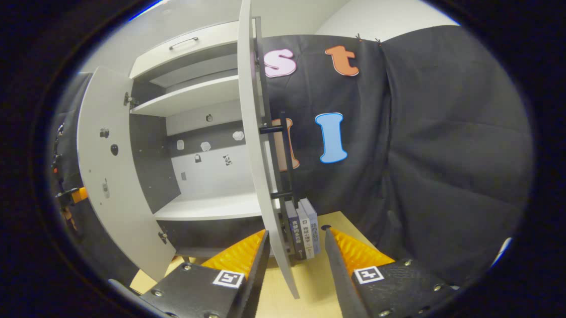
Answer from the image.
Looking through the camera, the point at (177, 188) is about 0.597 m away.
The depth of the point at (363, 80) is 0.744 m.
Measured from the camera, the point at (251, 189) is 0.630 m away.
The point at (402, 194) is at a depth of 0.720 m.
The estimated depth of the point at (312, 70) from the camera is 0.746 m.
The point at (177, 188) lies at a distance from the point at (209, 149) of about 0.256 m.
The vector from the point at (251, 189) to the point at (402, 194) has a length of 0.820 m.
